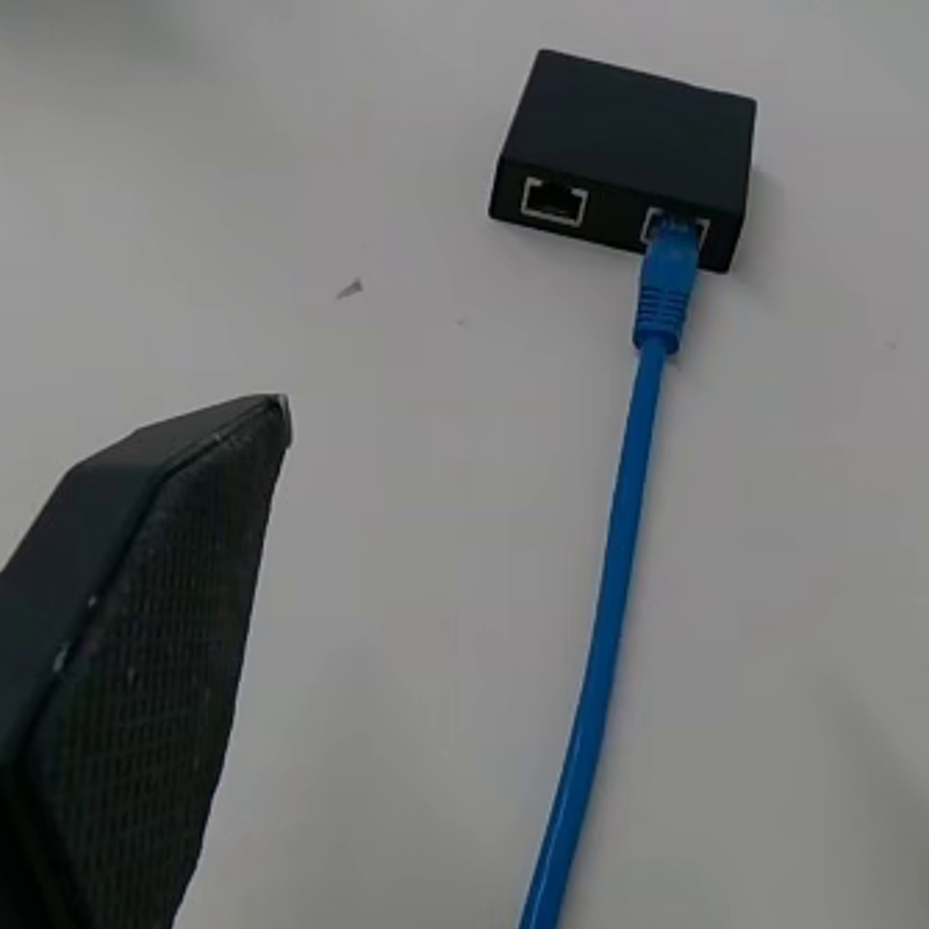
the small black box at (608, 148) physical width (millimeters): 54
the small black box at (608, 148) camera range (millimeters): 243
